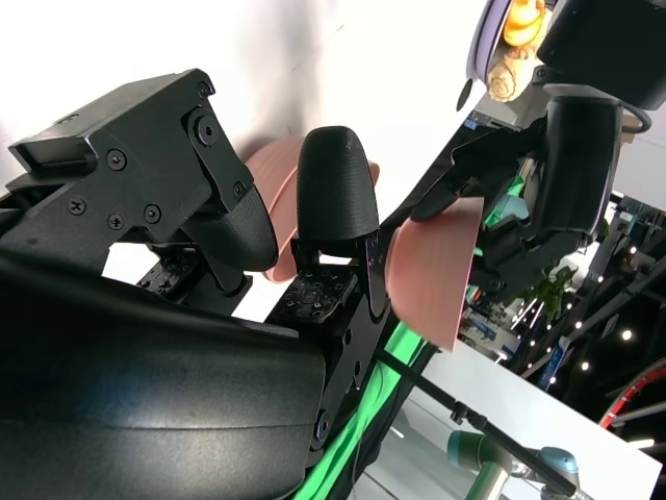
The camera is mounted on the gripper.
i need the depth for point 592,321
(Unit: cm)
Estimated at 434.4 cm.
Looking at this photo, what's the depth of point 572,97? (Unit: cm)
23.5 cm.
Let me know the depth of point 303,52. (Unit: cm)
It's about 31.5 cm away.
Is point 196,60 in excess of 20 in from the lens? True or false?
false
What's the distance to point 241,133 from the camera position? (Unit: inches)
11.6 in or so.
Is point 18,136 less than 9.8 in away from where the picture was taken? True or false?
true
